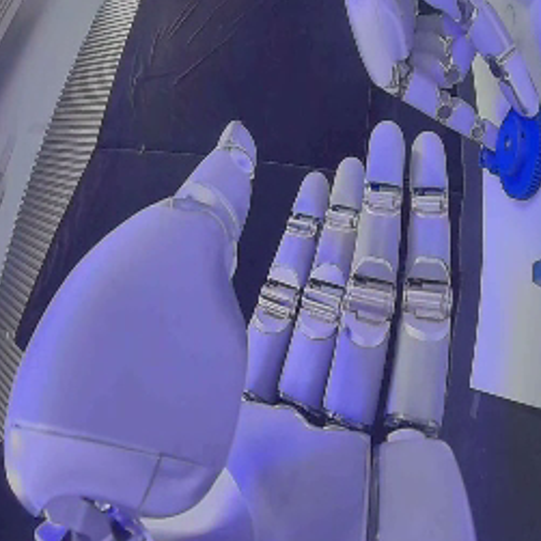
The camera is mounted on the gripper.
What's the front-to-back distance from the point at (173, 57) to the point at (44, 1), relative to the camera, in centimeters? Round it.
36

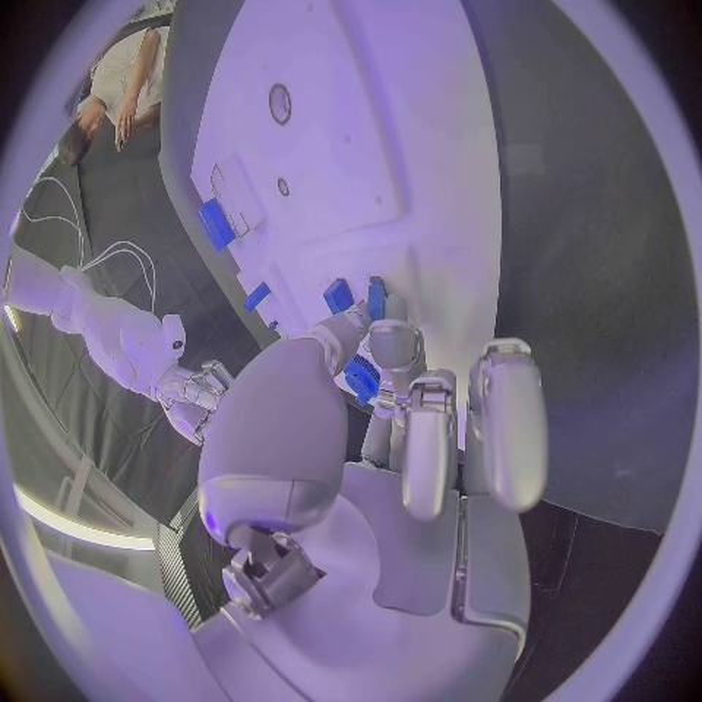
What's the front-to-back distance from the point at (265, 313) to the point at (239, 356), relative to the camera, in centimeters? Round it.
83

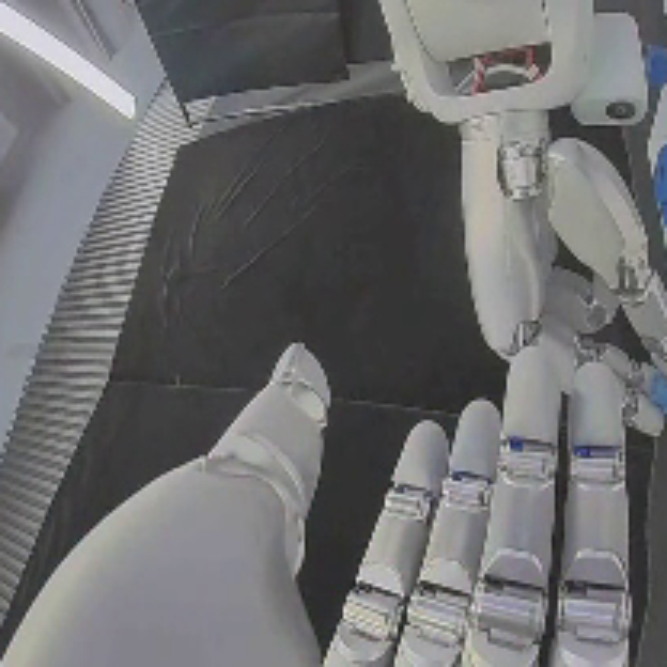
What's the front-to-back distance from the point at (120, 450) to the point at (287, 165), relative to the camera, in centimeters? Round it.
24

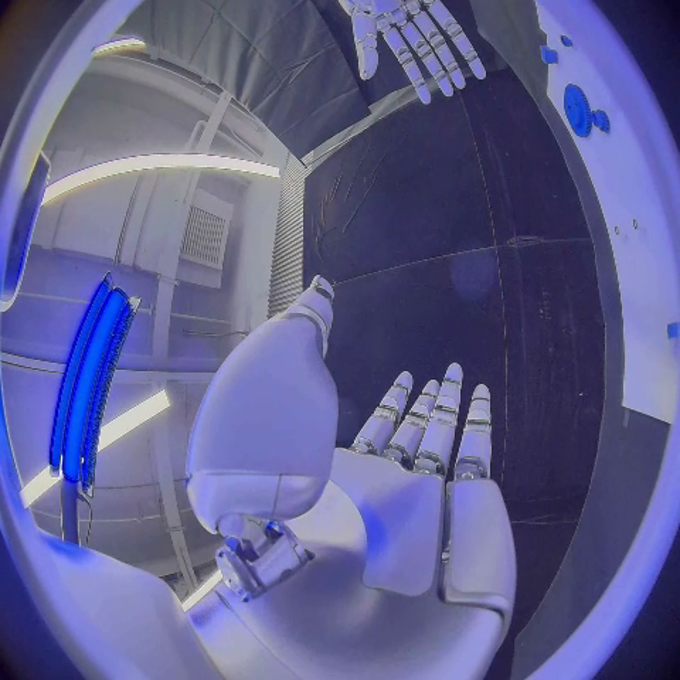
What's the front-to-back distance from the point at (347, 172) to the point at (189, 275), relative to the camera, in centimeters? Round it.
60

